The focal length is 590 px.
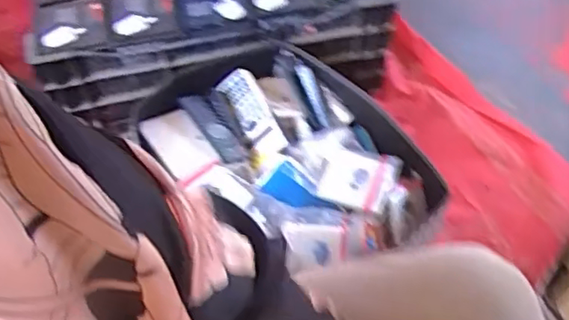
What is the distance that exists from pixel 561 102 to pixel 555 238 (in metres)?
0.334

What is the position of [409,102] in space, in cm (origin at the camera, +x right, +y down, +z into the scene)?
(24.3, -11.1, 115.7)

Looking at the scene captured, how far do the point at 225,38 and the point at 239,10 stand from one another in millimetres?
53

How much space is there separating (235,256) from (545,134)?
101.3 centimetres

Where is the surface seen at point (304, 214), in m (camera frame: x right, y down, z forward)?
(0.027, 0.074, 0.799)

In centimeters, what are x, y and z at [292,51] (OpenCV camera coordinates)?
(1.4, -18.3, 100.5)

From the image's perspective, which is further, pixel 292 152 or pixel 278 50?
pixel 278 50

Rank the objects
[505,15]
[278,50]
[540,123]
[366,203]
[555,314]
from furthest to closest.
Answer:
[505,15] → [540,123] → [278,50] → [366,203] → [555,314]

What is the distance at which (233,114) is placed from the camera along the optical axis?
953 mm

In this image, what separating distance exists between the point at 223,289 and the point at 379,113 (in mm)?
660

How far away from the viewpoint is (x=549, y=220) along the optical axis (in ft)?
3.259

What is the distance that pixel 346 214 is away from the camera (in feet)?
2.560

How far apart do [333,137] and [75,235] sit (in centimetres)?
70.5

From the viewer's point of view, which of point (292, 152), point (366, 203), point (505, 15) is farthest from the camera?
point (505, 15)

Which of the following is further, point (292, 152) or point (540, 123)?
point (540, 123)

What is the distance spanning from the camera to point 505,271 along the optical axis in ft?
1.524

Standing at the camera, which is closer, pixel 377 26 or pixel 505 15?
pixel 377 26

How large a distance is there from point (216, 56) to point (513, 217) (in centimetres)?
56.7

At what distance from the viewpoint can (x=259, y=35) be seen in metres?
0.996

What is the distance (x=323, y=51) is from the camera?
1051 millimetres

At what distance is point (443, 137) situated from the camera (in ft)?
3.623

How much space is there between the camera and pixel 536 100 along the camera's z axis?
1200 mm

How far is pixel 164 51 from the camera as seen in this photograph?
979 mm
